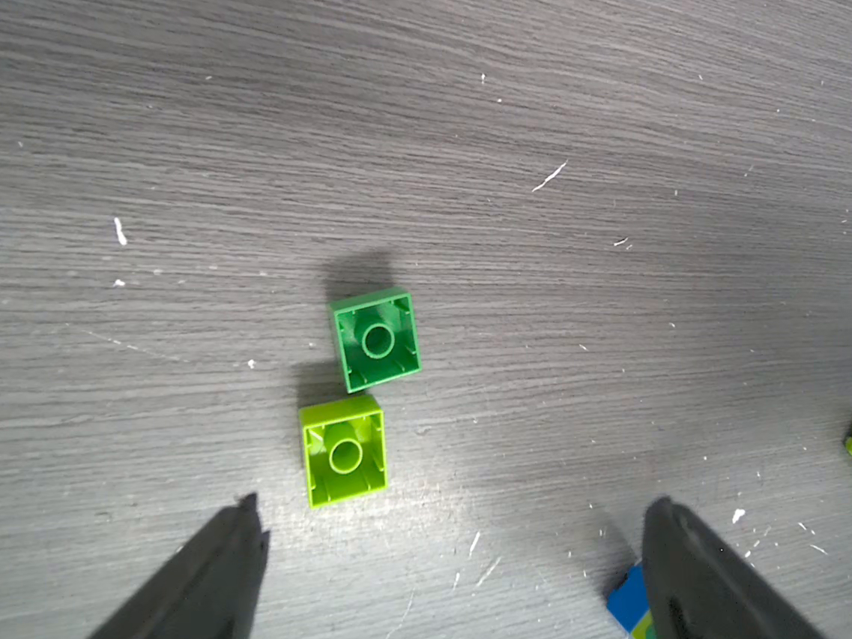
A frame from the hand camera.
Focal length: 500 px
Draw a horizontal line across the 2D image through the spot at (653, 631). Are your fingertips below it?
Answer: No.
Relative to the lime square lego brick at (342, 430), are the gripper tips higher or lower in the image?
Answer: In the image, the gripper tips appear lower than the lime square lego brick at (342, 430).
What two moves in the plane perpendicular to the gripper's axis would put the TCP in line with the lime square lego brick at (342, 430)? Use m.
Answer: Move 0.041 m to the left and 0.065 m down.
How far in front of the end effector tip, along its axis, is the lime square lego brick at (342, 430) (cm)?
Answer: 9.0 cm.
